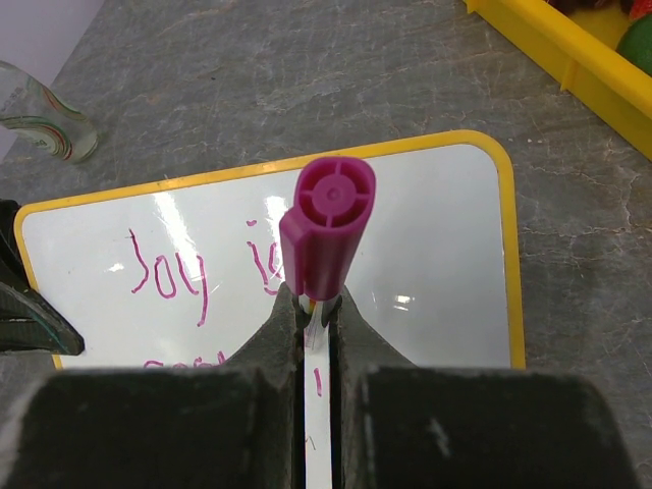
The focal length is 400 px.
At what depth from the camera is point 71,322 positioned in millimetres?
265

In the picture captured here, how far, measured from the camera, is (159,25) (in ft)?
1.90

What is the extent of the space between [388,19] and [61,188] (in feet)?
1.47

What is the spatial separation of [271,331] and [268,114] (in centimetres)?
36.4

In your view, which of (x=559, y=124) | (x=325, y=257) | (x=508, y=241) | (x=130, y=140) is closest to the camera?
(x=325, y=257)

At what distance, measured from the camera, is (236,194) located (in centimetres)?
20.3

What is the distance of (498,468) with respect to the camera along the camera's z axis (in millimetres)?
28

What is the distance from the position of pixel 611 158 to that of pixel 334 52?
11.02 inches

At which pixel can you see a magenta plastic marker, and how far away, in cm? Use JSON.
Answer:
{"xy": [328, 219], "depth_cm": 6.0}

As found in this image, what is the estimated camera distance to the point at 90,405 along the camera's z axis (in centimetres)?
3.1

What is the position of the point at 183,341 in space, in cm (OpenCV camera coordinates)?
(-8.4, 5.8, 23.8)

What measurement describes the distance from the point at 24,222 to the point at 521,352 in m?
0.30

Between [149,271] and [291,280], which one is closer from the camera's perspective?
[291,280]

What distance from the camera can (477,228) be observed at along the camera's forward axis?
16.8 centimetres

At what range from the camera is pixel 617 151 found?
0.915 feet

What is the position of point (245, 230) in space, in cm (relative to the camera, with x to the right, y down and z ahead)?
(-4.1, -0.7, 20.6)

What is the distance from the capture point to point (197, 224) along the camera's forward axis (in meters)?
0.21

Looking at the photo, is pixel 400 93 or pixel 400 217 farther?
pixel 400 93
